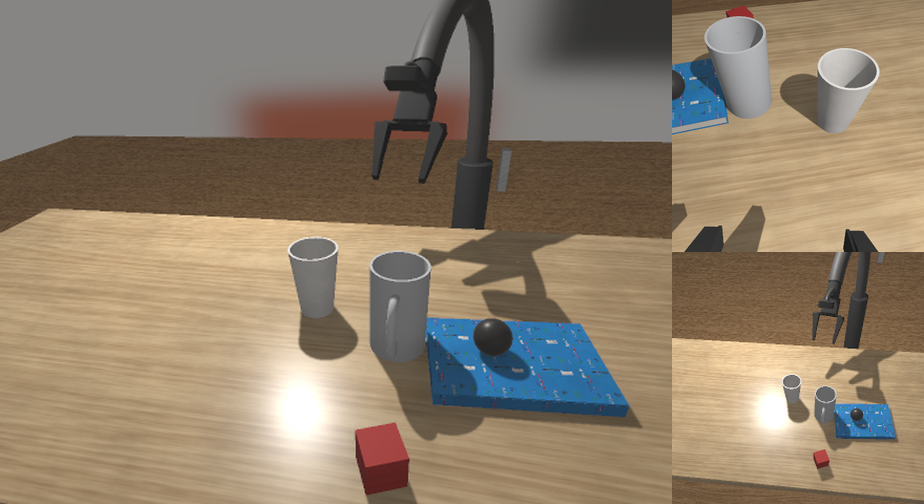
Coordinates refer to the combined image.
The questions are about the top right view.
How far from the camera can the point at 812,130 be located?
1.071 ft

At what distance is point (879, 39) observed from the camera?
0.451m

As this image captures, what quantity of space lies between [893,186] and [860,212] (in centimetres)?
5.6

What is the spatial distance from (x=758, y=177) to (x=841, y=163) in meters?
0.109

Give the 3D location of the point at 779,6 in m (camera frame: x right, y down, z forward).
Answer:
(-0.042, -0.259, 0.509)

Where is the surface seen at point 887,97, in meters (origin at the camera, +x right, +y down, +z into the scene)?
(0.139, -0.044, 0.367)

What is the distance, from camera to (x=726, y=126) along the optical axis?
12.79 inches

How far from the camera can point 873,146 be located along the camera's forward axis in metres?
0.315

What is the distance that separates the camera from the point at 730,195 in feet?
0.875

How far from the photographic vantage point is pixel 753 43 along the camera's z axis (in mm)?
303

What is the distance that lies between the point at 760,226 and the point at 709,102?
19.0 centimetres

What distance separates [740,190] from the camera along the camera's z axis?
27.1 centimetres

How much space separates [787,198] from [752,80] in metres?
0.150

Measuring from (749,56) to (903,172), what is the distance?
0.774ft

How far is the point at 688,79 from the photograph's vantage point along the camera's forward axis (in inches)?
13.89

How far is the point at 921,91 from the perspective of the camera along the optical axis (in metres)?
0.377

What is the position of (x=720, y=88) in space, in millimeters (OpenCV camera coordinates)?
(-119, -57, 344)
